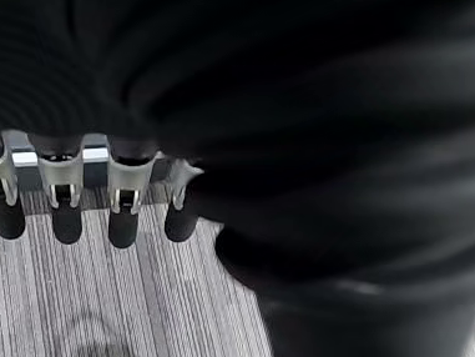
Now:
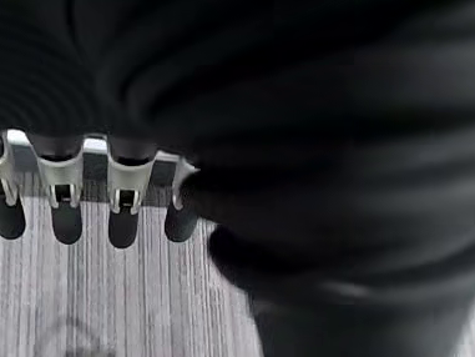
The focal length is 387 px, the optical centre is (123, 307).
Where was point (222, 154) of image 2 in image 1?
on the gripper
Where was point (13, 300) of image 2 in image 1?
out of view
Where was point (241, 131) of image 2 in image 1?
on the gripper
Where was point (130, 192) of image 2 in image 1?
on the gripper
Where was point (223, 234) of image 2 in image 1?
on the gripper
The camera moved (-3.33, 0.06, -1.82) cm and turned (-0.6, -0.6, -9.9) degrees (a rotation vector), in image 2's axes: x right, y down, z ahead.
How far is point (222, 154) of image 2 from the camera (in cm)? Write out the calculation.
Match in image 1: it moves with the camera, so can't triangulate
Depth ≈ 7.3 cm
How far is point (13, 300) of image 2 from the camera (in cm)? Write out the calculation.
Match in image 1: out of view, so can't triangulate
Depth ≈ 59.4 cm
